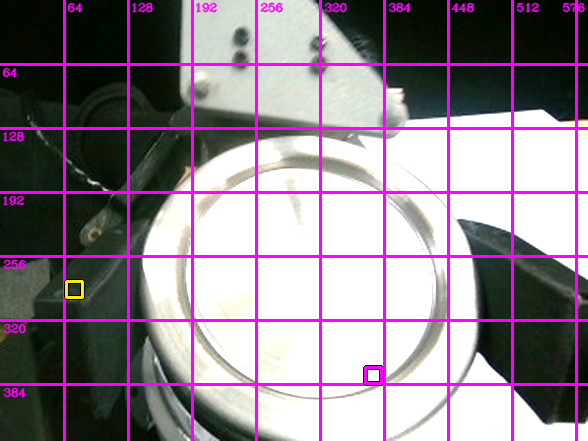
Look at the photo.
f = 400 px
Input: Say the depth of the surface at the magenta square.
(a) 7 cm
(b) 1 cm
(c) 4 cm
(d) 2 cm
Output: a
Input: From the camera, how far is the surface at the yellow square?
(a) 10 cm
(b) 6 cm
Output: b
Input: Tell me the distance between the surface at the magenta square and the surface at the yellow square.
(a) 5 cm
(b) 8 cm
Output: a
